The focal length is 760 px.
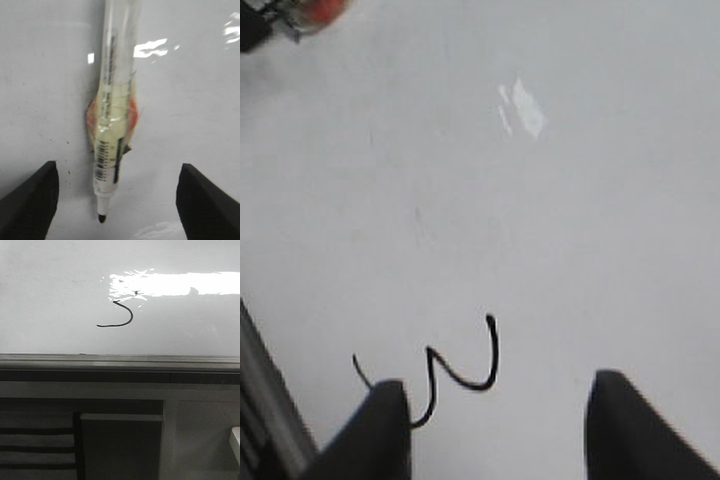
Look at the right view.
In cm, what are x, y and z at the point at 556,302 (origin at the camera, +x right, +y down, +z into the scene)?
(3.4, 2.8, 33.8)

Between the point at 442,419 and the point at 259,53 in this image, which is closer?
the point at 442,419

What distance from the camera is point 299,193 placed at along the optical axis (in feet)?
1.358

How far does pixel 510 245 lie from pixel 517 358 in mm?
52

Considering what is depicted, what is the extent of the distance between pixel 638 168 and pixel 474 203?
82 mm

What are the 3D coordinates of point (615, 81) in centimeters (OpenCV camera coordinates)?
(6.2, -7.2, 34.2)

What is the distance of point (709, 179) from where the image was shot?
31.4 cm

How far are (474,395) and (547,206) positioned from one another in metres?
0.093

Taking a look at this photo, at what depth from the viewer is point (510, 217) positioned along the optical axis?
0.356 metres

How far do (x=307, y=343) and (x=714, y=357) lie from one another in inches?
8.13

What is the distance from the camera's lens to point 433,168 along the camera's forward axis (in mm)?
379

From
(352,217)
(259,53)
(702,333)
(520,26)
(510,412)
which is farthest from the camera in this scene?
(259,53)

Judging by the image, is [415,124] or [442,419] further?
[415,124]

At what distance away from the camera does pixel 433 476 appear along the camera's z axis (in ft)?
1.162

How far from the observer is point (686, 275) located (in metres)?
0.312

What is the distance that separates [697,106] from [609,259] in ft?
0.249

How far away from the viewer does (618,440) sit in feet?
0.328

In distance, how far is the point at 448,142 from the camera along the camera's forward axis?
0.378 meters

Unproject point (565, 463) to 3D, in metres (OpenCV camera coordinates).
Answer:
(0.037, 0.095, 0.325)

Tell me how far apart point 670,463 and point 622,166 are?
257 millimetres

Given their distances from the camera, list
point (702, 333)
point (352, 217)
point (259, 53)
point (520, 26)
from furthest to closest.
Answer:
point (259, 53), point (352, 217), point (520, 26), point (702, 333)

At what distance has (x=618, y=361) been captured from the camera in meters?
0.321

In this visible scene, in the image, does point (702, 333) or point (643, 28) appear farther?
point (643, 28)
